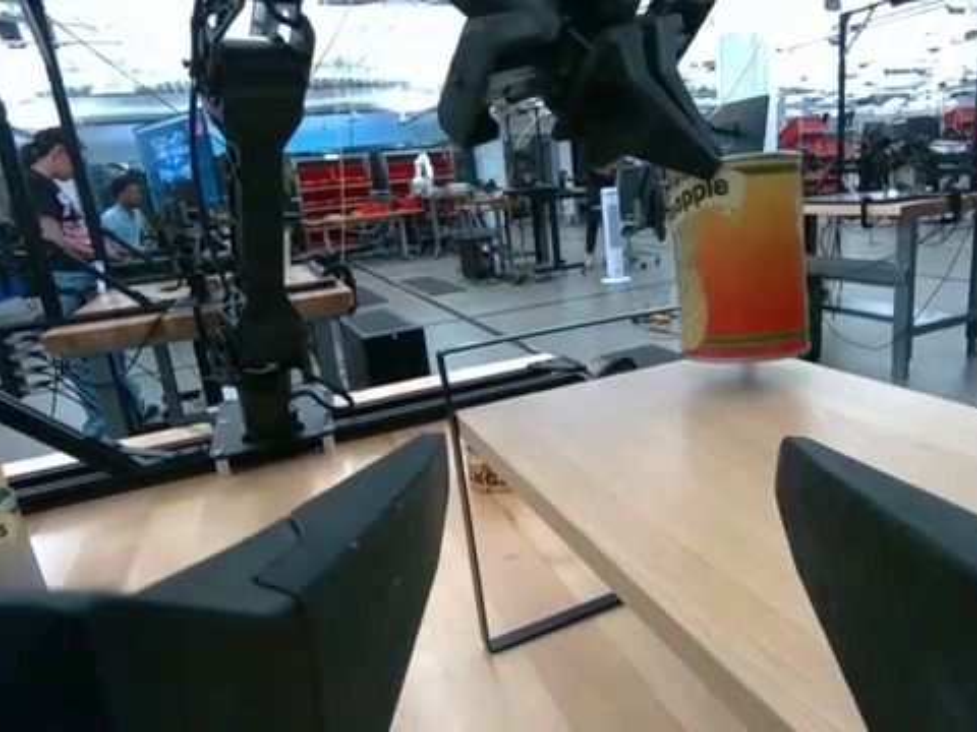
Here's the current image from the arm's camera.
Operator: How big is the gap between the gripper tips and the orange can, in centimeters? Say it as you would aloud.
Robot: Twenty-four centimetres
